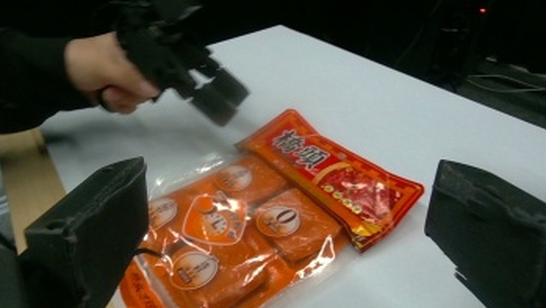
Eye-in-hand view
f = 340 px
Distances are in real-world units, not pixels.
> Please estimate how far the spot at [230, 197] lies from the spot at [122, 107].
about 15.9cm
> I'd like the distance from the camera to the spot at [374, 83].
about 52.5cm
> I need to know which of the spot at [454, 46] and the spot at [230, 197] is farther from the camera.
the spot at [454, 46]
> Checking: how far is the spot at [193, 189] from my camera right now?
about 31.3cm
